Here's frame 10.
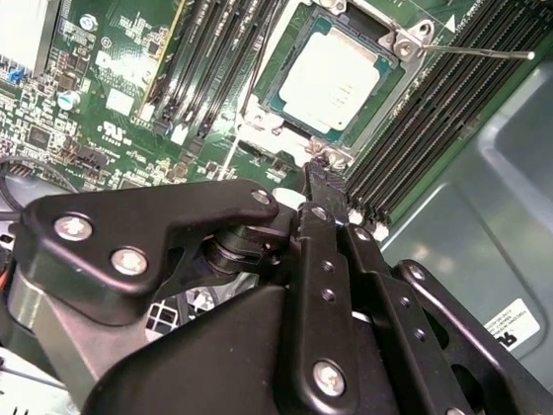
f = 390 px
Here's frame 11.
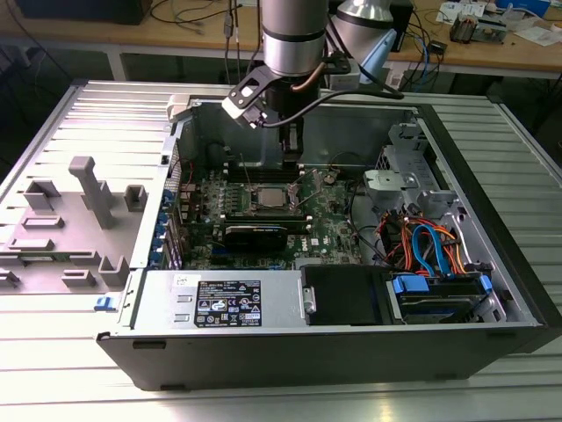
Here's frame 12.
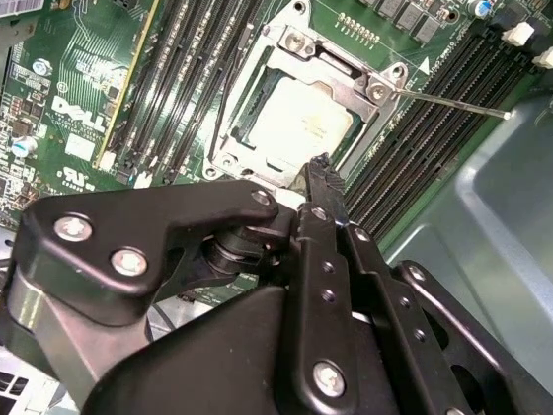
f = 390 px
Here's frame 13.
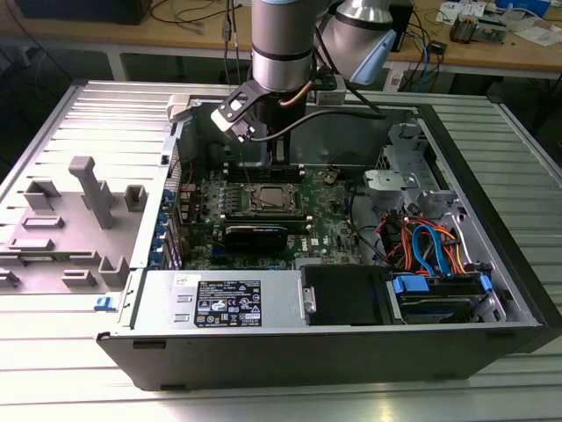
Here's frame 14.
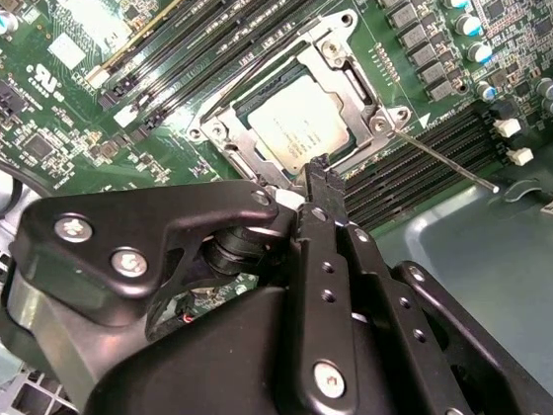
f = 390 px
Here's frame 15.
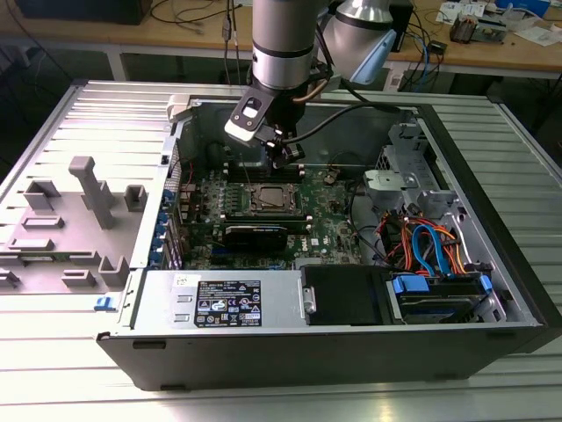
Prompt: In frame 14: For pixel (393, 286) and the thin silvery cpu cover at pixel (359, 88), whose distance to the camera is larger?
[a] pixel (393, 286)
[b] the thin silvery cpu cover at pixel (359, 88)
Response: b

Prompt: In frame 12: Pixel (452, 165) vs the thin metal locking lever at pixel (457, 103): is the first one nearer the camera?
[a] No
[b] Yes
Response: a

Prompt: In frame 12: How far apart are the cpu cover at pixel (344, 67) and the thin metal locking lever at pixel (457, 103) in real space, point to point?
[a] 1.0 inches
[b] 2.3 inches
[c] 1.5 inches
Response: b

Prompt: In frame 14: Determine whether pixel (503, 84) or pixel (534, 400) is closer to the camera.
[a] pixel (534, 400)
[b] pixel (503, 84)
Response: a

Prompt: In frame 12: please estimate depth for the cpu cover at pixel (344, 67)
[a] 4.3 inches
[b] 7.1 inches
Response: b

